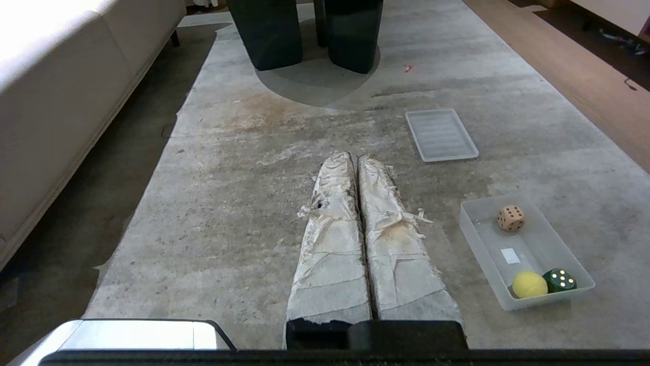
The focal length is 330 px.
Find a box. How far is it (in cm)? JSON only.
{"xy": [538, 244], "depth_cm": 79.6}
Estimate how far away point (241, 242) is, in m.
0.893
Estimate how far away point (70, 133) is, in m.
0.926
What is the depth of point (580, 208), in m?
0.877
